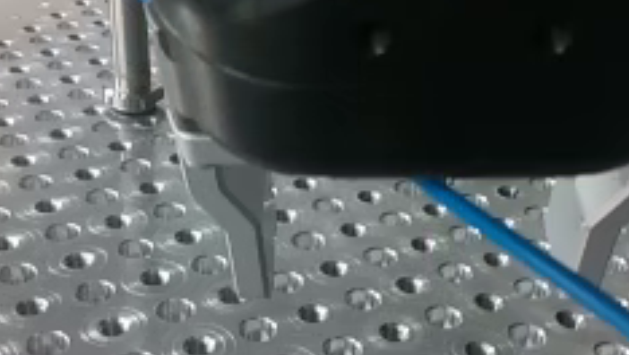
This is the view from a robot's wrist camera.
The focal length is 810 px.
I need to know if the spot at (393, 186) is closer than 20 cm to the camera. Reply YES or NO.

NO

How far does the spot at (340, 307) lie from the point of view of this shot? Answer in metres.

about 0.193 m

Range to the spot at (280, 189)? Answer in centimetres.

about 24.2 cm

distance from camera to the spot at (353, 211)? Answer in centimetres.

about 23.4 cm

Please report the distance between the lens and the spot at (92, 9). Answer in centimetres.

about 37.3 cm

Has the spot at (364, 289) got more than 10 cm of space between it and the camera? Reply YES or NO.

YES

